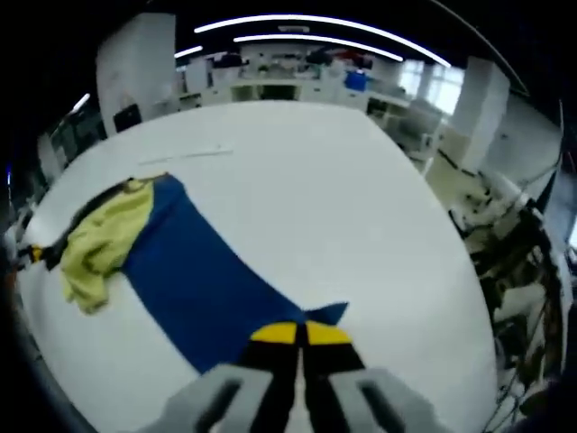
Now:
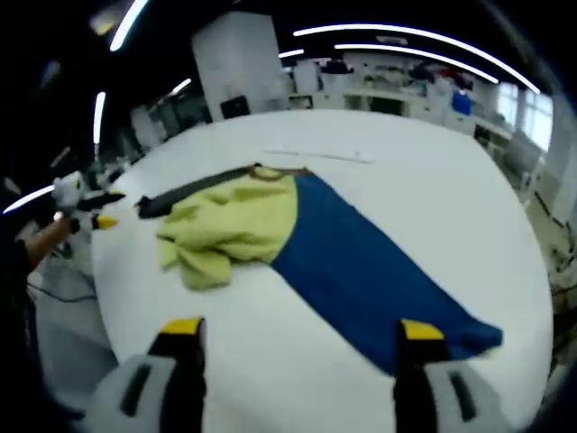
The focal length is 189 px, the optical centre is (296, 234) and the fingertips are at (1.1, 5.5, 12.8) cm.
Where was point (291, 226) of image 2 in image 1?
[139, 232]
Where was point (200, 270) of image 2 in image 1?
[86, 294]
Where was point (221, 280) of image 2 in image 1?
[101, 299]
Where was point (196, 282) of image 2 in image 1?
[86, 306]
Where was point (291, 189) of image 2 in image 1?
[148, 198]
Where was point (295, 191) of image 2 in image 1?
[151, 199]
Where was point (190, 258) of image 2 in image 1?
[79, 285]
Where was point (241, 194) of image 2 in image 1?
[112, 212]
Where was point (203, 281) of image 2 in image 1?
[90, 304]
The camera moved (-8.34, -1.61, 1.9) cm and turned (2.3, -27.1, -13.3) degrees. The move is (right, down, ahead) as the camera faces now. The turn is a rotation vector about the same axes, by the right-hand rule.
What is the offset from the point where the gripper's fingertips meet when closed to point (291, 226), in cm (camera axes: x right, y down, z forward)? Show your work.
Same point in image 1: (139, 232)
Lens distortion: too large to triangulate
Depth by eye ~ 25.8 cm
Right of the camera = (x - centre x) * depth / focal length = (291 - 296) * 25.8 / 189 = -0.7 cm
Down from the camera = (y - centre y) * depth / focal length = (226 - 234) * 25.8 / 189 = -1.1 cm
Offset = (right, down, depth) - fingertips = (-0.7, -1.1, 25.8) - (1.1, 5.5, 12.8) = (-1.8, -6.6, 13.0) cm
Between the fingers? no
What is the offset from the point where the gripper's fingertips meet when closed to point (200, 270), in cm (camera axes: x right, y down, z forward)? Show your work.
Same point in image 1: (86, 294)
Lens distortion: too large to triangulate
Depth by eye ~ 20.6 cm
Right of the camera ~ -11.6 cm
Down from the camera ~ 4.4 cm
Offset = (right, down, depth) - fingertips = (-11.6, 4.4, 20.6) - (1.1, 5.5, 12.8) = (-12.7, -1.1, 7.8) cm
Between the fingers? no
